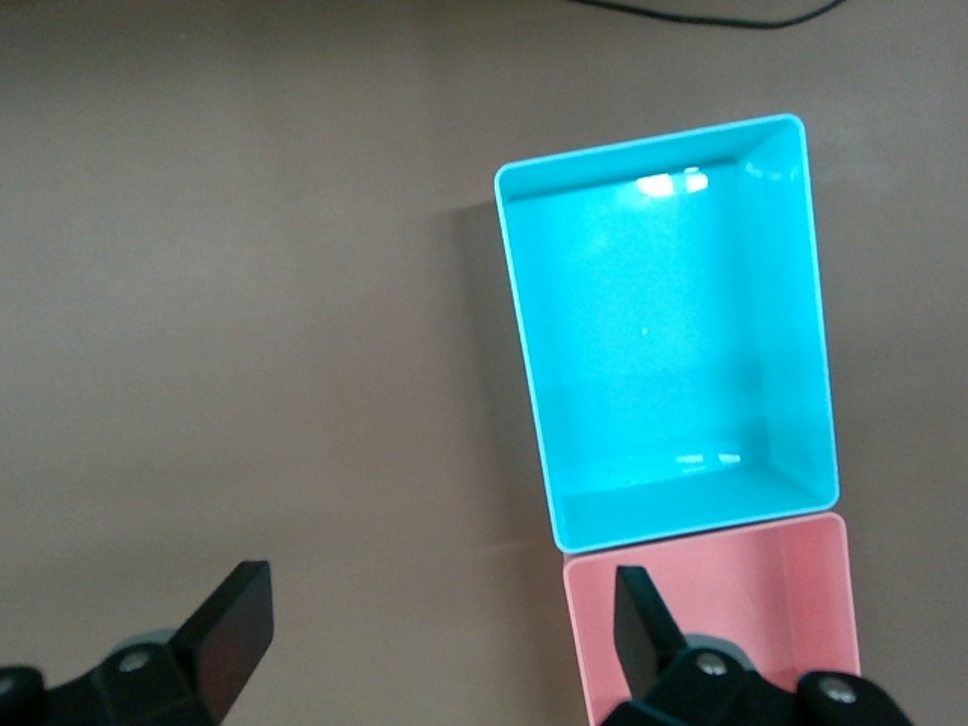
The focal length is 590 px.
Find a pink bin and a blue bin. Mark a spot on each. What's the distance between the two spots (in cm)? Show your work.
Pink bin: pixel (764, 589), depth ≈ 59.3 cm
Blue bin: pixel (663, 253), depth ≈ 55.1 cm
Offset in the image plane ≈ 35.4 cm
Depth offset = 59.3 - 55.1 = 4.2 cm
Total distance = √(offset in the image plane² + depth offset²) = √(35.4² + 4.2²) = 35.6 cm
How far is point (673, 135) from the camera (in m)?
0.441
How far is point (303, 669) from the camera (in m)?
0.607
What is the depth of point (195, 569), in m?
0.593
